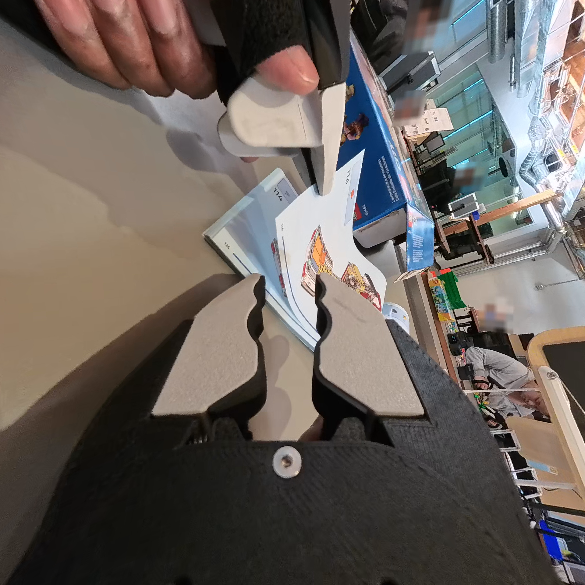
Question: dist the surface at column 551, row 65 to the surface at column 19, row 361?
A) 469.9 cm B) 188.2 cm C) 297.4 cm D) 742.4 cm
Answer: D

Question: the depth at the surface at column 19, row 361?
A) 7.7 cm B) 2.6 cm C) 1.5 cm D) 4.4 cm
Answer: A

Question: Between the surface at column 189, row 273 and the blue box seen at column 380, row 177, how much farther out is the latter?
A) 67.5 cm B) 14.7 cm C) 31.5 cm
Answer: B

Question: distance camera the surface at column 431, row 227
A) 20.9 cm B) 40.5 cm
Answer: B

